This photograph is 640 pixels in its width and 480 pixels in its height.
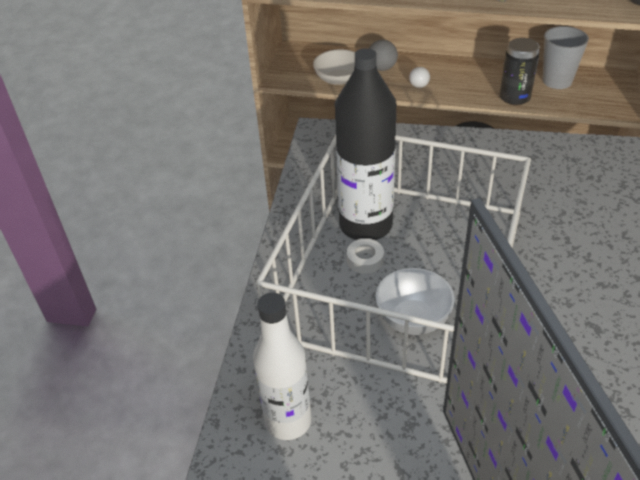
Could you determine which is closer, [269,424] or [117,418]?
[269,424]

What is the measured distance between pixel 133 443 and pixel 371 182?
3.188 ft

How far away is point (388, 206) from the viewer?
1123mm

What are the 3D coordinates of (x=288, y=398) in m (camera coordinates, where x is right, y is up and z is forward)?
(-0.037, -0.186, 0.846)

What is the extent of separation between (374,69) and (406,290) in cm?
32.0

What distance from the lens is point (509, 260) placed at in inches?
20.81

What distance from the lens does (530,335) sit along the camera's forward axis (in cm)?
51.8

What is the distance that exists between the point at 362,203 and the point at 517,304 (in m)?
0.58

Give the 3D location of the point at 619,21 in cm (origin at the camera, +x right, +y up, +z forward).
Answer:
(53.4, 39.0, 128.9)

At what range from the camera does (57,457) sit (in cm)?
166.3

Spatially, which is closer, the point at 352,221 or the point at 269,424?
the point at 269,424

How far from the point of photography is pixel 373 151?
102.9 cm

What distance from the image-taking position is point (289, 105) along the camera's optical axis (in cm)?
183.1

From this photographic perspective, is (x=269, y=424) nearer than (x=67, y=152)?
Yes

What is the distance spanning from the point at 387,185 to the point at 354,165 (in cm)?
7.0

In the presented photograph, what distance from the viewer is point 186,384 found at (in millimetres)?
1789

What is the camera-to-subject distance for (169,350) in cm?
186.6

